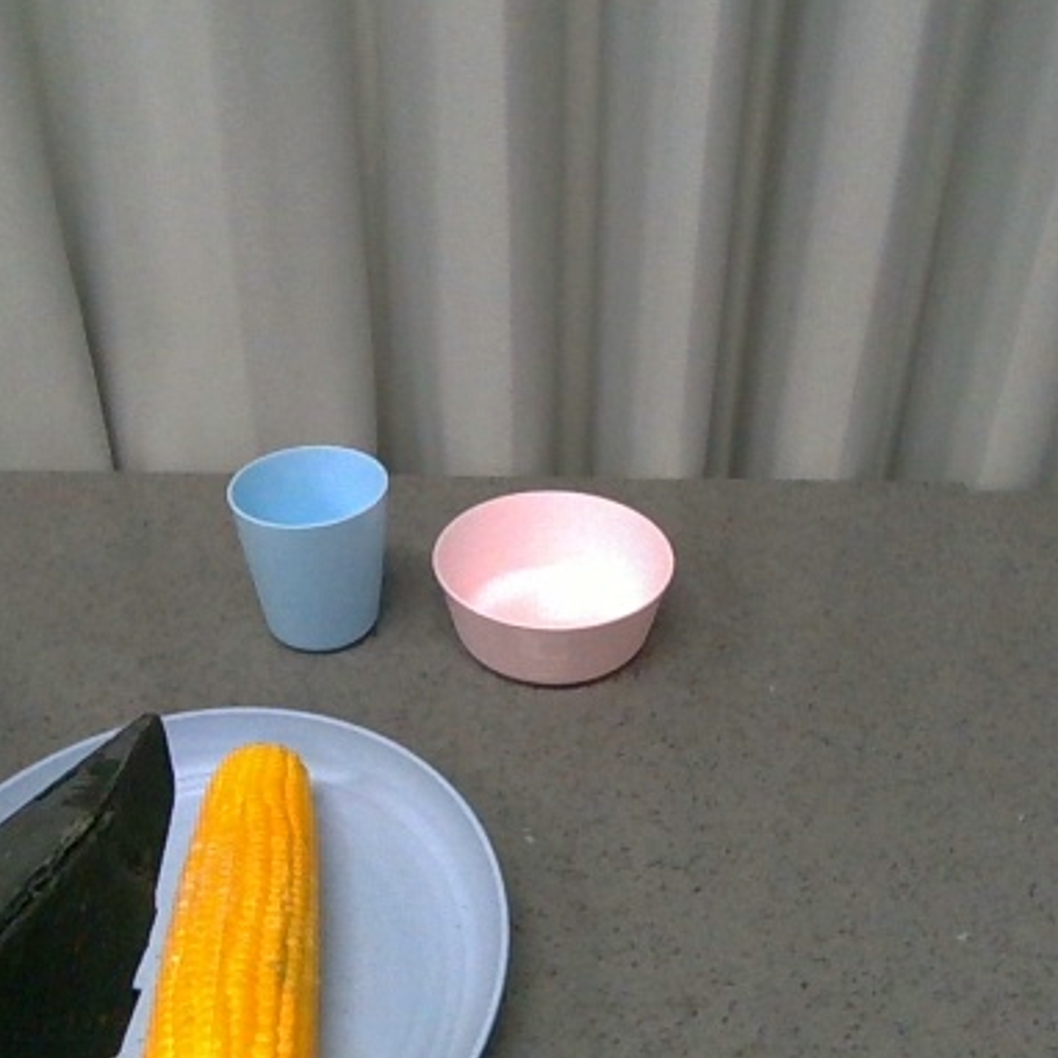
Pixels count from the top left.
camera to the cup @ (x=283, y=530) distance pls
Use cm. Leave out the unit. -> 50.6
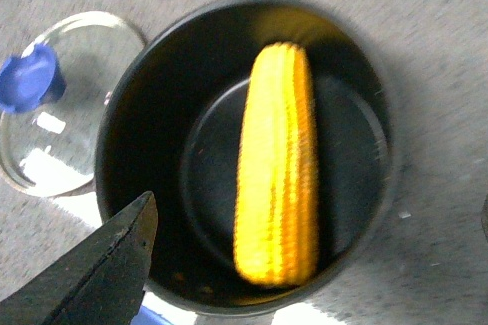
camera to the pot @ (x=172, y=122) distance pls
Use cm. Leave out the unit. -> 28.0
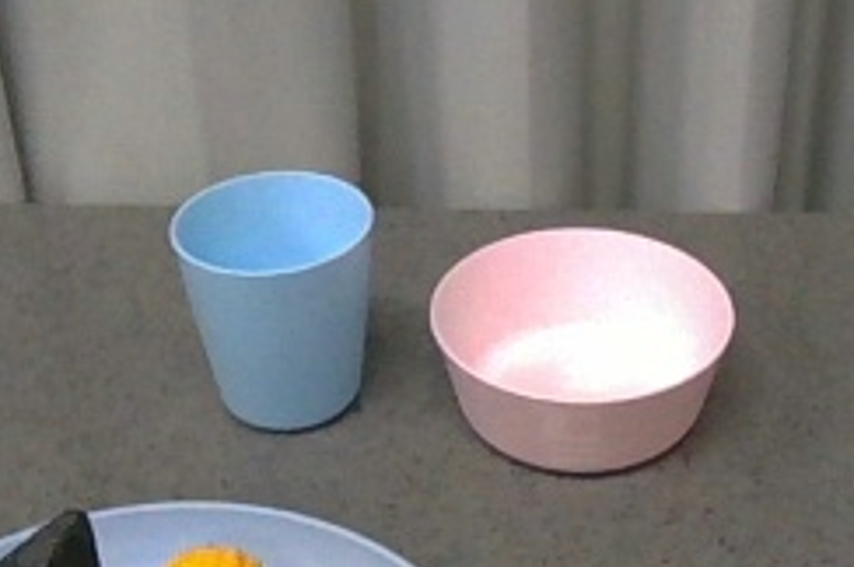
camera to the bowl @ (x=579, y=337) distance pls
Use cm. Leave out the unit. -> 60.3
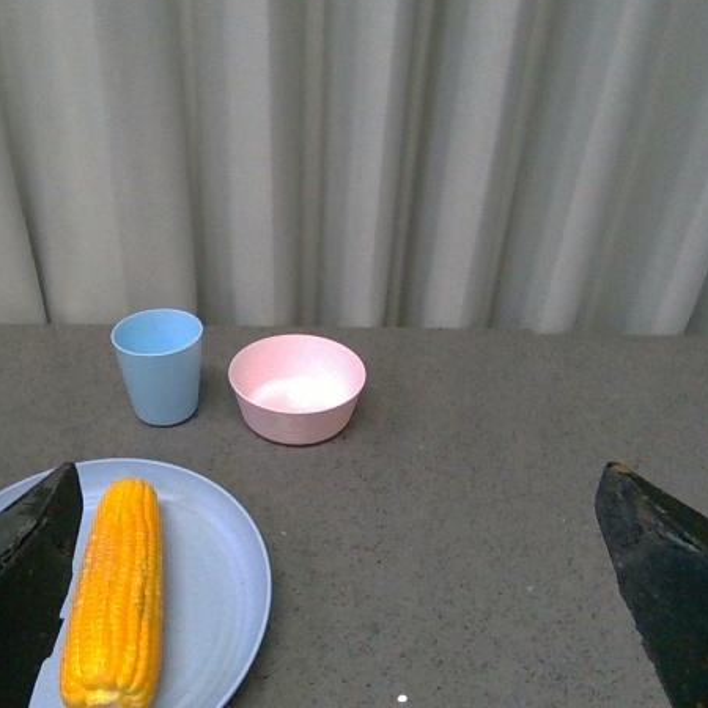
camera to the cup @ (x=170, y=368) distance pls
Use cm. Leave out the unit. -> 51.6
